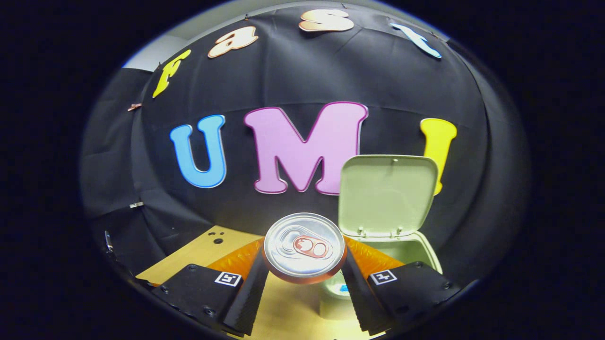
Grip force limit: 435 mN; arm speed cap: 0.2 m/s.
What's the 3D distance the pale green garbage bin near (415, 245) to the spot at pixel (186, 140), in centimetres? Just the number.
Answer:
77
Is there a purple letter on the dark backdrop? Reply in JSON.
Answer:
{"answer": "yes"}
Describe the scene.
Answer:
A gripper with orange and black fingers holds a drink can near a small pale green bin with its lid up. Behind them, colourful letters spelling "Fast UMI" are fixed to a black cloth backdrop. A light wooden surface lies below.
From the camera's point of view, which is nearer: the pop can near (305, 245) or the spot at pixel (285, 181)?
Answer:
pop can near (305, 245)
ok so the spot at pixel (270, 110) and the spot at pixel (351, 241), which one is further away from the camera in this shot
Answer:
spot at pixel (270, 110)
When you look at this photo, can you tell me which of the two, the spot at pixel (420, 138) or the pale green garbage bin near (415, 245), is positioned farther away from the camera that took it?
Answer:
spot at pixel (420, 138)
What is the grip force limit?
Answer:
The grip force limit is 435 mN.
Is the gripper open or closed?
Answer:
The gripper is closed around a can.
